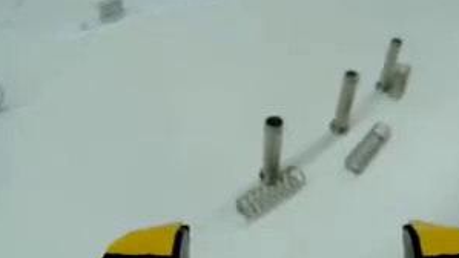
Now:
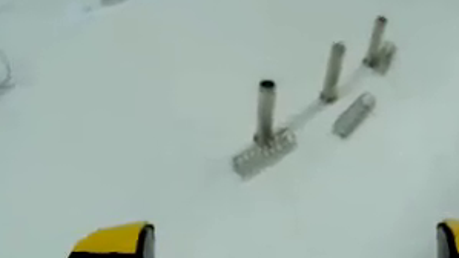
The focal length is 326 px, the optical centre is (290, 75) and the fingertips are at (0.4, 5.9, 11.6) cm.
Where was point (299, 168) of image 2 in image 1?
[309, 208]
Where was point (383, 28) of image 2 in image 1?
[397, 50]
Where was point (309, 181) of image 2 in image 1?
[319, 224]
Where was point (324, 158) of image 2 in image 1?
[336, 196]
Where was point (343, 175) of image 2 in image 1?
[356, 216]
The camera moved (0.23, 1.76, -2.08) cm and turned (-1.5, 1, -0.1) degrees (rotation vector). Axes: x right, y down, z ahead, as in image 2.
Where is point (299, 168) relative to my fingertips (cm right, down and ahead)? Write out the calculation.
Match in image 1: (309, 208)
Lens distortion: too large to triangulate
Depth ~ 23.8 cm
Right of the camera ~ 0.6 cm
Down from the camera ~ 7.0 cm
From the fingertips = (right, down, depth) - fingertips = (0.6, 7.0, 23.8) - (0.4, 5.9, 11.6) = (0.2, 1.1, 12.2) cm
Between the fingers? no
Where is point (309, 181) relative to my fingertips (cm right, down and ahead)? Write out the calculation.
Match in image 1: (319, 224)
Lens distortion: too large to triangulate
Depth ~ 22.9 cm
Right of the camera ~ 1.3 cm
Down from the camera ~ 7.8 cm
From the fingertips = (right, down, depth) - fingertips = (1.3, 7.8, 22.9) - (0.4, 5.9, 11.6) = (0.9, 1.9, 11.3) cm
Between the fingers? no
